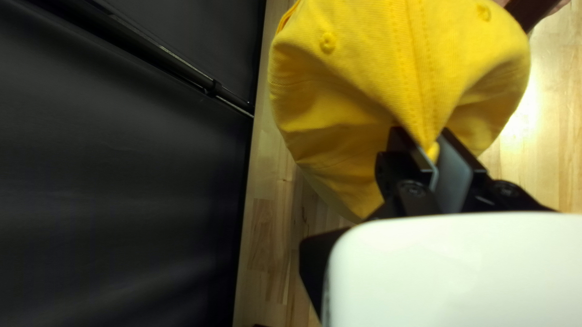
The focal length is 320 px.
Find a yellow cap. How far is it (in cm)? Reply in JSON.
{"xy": [386, 82], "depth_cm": 12.1}
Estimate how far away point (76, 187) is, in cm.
39.6
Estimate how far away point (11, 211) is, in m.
0.34
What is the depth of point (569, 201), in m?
0.54
